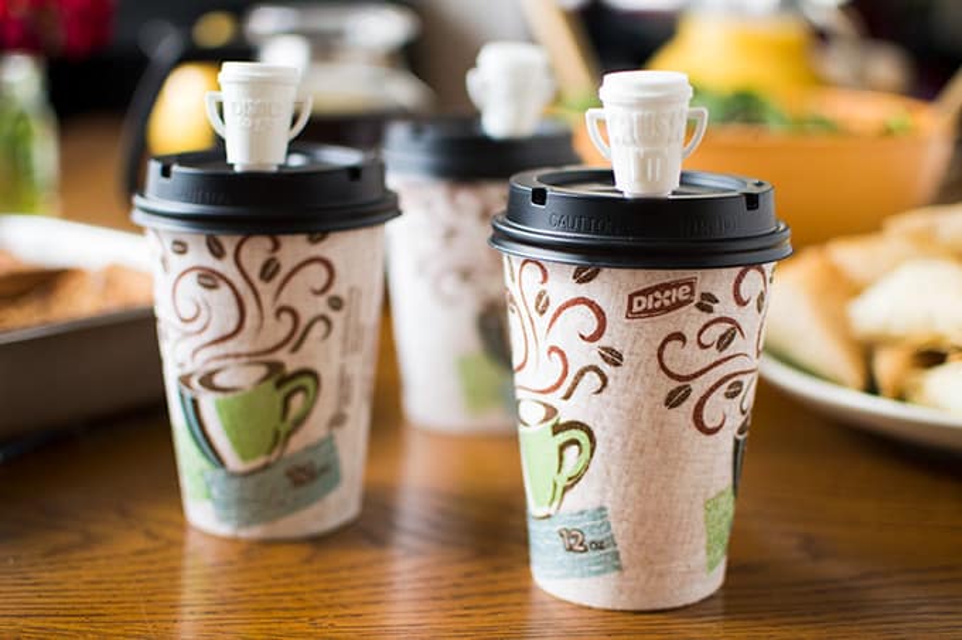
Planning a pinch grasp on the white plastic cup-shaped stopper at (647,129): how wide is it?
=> 37 mm
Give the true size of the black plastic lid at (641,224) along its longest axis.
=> 93 mm
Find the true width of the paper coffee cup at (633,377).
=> 81 mm
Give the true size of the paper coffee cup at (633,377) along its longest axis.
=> 134 mm
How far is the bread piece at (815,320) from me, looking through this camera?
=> 744 mm
